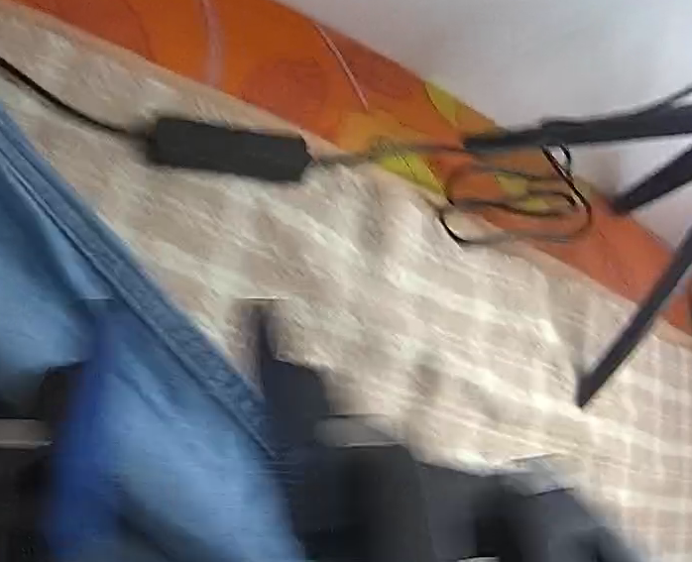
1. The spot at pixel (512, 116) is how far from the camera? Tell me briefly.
Depth: 14.2 inches.
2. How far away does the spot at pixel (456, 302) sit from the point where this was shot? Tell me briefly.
About 11.2 inches.
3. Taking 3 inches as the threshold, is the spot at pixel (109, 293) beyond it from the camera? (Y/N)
Y.
